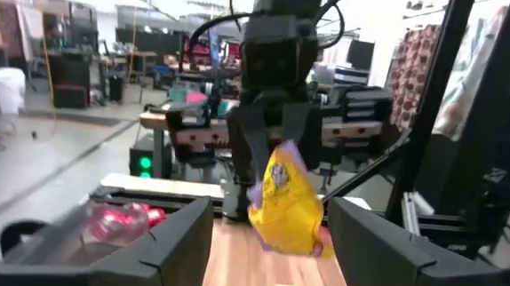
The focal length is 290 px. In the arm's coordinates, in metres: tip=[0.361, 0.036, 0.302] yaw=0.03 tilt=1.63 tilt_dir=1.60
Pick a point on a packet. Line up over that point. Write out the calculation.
Packet: at (290, 208)
Spot straight below the gripper: below the image
Offset right in the image ≈ 0.014 m
Offset up in the image ≈ 0.044 m
Image right, in the arm's axes = (cos(yaw), sin(yaw)) = (cos(0.03), sin(0.03)) = (1.000, 0.030)
Image up, in the arm's axes = (-sin(yaw), cos(yaw)) = (-0.030, 1.000)
Move = offset right * image right + offset up * image up = 0.014 * (1.000, 0.030) + 0.044 * (-0.030, 1.000) = (0.013, 0.044) m
Target = tip + move = (0.361, 0.036) + (0.013, 0.044) = (0.374, 0.080) m
Distance to move = sqrt(0.013^2 + 0.044^2) = 0.046 m
Already lined up (within 0.02 m)? 0.046 >= 0.02, so no
